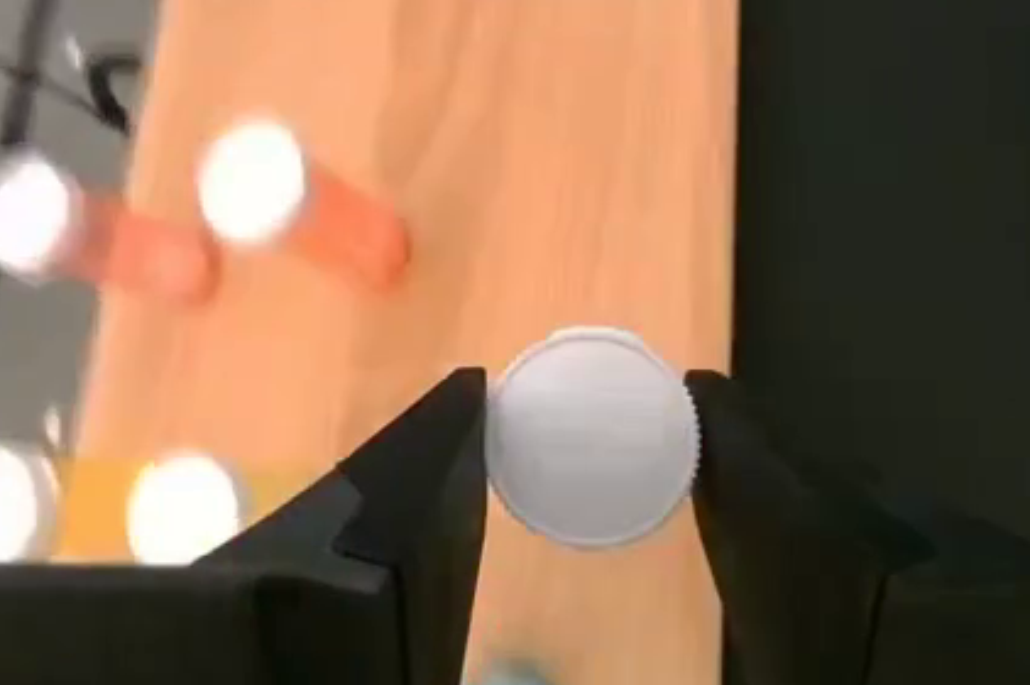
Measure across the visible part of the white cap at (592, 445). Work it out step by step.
Real size: about 2.6 cm
Edge pixels: (592, 329), (592, 546)
Size in the image = 546 - 329 = 217 px
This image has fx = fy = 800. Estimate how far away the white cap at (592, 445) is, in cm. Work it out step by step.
Depth = focal length * real size / size in the image = 800 * 2.6 / 217 = 9.6 cm
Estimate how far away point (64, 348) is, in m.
1.387
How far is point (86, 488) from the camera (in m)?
0.193
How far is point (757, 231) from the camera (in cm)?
24.6
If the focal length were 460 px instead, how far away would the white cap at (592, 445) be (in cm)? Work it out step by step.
Depth = focal length * real size / size in the image = 460 * 2.6 / 217 = 5.5 cm
